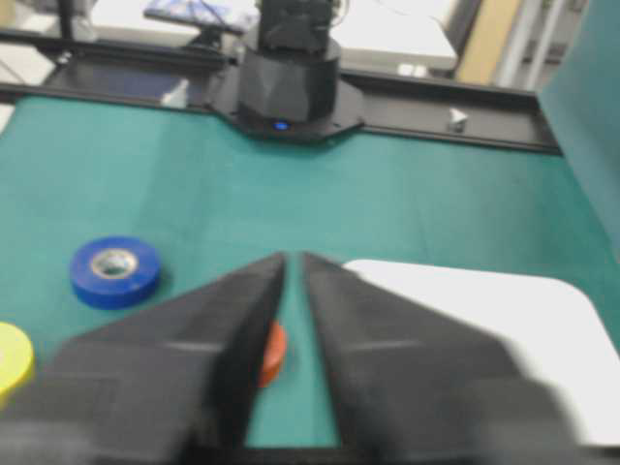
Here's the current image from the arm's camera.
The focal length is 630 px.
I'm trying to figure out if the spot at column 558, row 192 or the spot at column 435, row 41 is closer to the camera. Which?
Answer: the spot at column 558, row 192
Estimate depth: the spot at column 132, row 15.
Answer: ~46 in
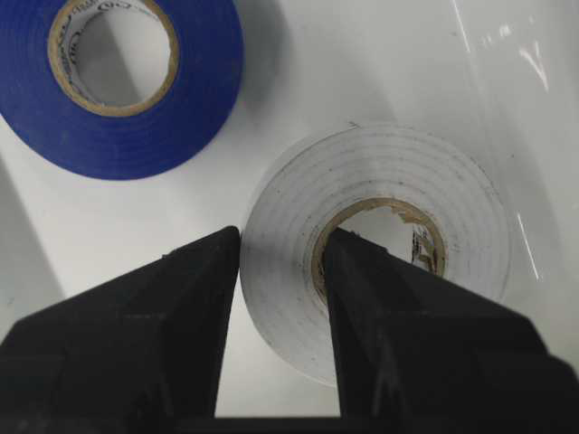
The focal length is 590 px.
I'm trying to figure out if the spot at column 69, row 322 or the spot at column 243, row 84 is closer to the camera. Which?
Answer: the spot at column 69, row 322
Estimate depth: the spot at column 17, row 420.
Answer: ~3 in
